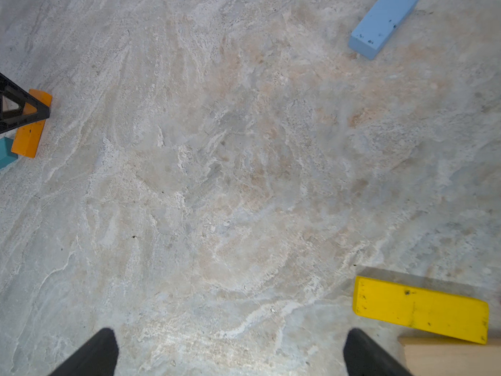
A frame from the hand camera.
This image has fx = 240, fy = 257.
> How much up-down offset separates the bare pale wood block at [472, 363] from the TCP's approach line in the tool frame? No need to be exact.
Down by 101 millimeters
> Looking at this photo, what's the depth of the bare pale wood block at [472, 363]? No need to be exact.
189 millimeters
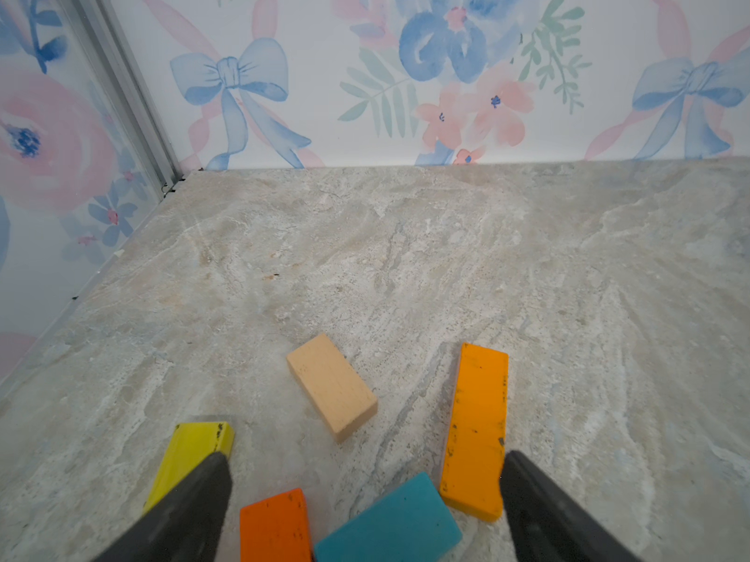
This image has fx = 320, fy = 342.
> How much up-down offset separates the teal block at [389, 528] from the TCP's approach line in the tool frame? No need to be exact.
Down by 65 millimeters
> Looking at this photo, what's the depth of the teal block at [389, 528]? No need to be exact.
139 millimeters
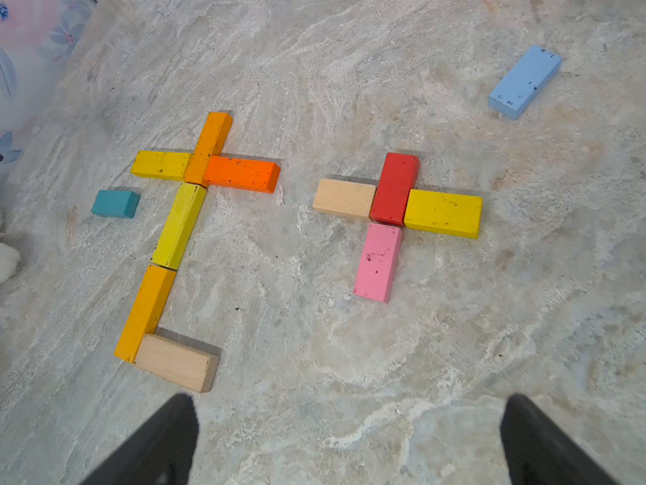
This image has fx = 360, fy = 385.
> How much up-down offset separates the light blue block at [524, 80] from the TCP's approach line in the tool frame? No need to be exact.
Up by 37 millimeters
> Looking at this photo, what's the depth of the light blue block at [524, 80]? No need to be exact.
324 millimeters
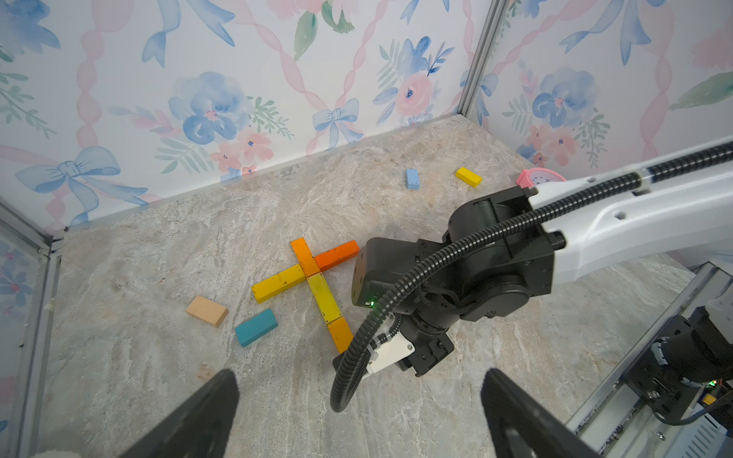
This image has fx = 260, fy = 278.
> Looking at this photo, what's the depth of the peach block at [207, 311]? No need to be exact.
416 millimeters
